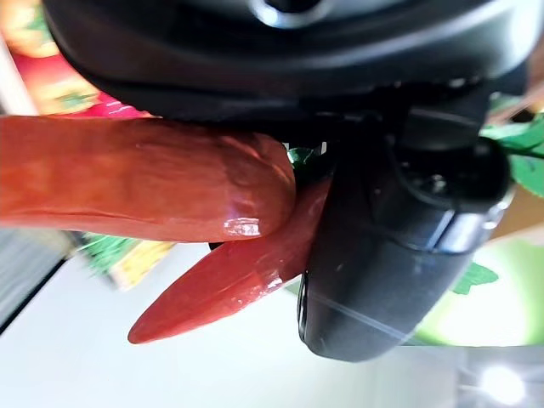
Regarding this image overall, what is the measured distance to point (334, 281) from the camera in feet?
0.250

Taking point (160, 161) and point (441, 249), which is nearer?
point (441, 249)

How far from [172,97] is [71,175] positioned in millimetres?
45

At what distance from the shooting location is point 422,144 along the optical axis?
5.7 centimetres

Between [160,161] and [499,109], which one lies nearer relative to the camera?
[499,109]

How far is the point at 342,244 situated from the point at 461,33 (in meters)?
0.049

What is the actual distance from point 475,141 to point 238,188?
6.0cm

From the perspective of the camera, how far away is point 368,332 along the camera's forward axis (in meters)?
0.078

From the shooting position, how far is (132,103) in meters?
0.062

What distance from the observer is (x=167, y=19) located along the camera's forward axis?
0.138 feet

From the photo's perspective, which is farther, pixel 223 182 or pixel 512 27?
pixel 223 182

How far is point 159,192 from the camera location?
78 millimetres

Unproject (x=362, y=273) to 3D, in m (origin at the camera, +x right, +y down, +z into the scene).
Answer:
(0.021, 0.015, 0.068)

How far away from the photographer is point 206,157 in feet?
0.251

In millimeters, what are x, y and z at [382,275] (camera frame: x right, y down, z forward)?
(25, 15, 65)

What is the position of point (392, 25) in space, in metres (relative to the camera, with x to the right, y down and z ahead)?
(0.017, -0.030, 0.040)

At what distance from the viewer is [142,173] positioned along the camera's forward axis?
0.077m

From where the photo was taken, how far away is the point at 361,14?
3.9 centimetres

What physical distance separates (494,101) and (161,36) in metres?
0.065
